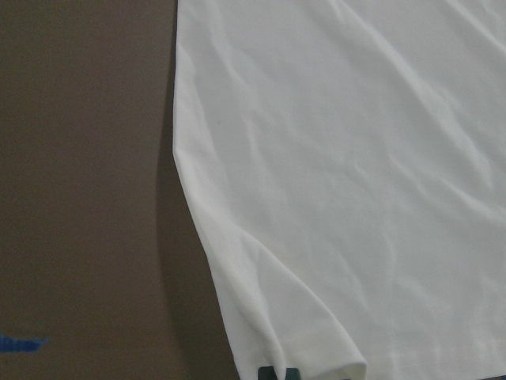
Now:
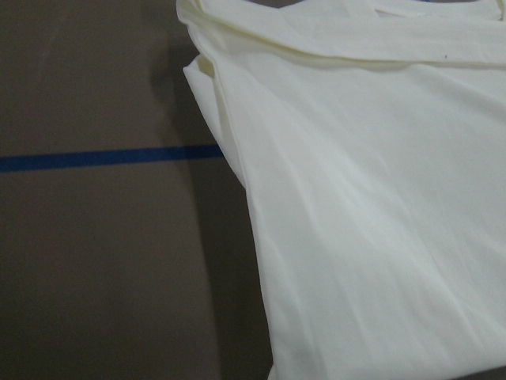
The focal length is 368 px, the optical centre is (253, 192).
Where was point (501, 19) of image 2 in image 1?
out of view
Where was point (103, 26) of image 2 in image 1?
out of view
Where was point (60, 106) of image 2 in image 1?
out of view
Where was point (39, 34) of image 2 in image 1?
out of view
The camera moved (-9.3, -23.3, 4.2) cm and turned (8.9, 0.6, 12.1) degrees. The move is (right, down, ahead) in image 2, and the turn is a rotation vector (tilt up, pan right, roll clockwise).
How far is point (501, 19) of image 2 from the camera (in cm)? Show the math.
Match in image 1: out of view, so can't triangulate
Estimated depth ~ 36.0 cm
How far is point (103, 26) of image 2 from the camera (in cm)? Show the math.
Match in image 1: out of view, so can't triangulate
Estimated depth ~ 26.2 cm
